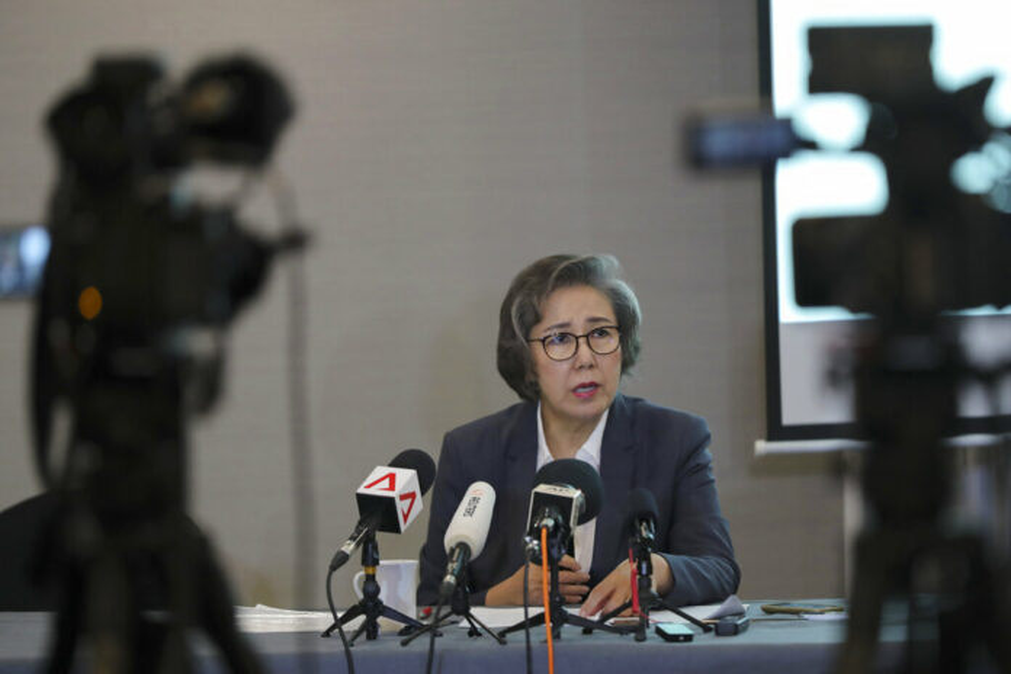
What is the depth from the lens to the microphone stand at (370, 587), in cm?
519.0
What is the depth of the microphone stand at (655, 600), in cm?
516.2
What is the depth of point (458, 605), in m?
5.178
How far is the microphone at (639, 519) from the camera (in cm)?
517.7
